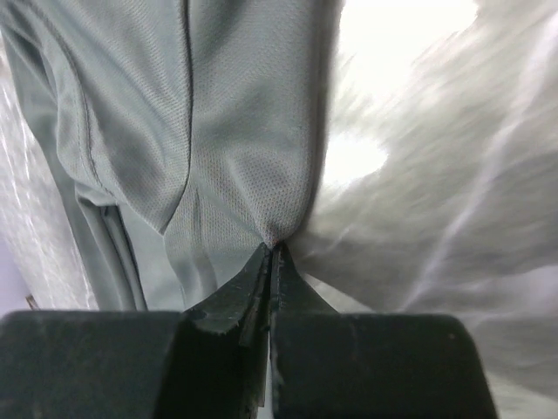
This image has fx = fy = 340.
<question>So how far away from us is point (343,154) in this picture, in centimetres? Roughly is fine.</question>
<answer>11 cm</answer>
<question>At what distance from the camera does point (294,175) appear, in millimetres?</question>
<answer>124 mm</answer>
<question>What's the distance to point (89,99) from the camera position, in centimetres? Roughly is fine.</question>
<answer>20 cm</answer>
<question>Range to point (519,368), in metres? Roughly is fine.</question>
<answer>0.11 m</answer>
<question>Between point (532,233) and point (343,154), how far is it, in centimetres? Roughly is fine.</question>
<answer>6 cm</answer>
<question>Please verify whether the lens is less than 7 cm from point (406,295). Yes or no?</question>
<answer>No</answer>
